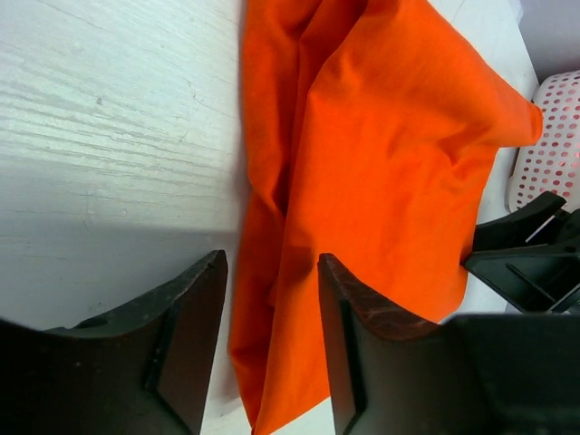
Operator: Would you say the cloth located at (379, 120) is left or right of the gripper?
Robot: right
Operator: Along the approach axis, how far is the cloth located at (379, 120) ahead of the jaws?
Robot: 0.060 metres
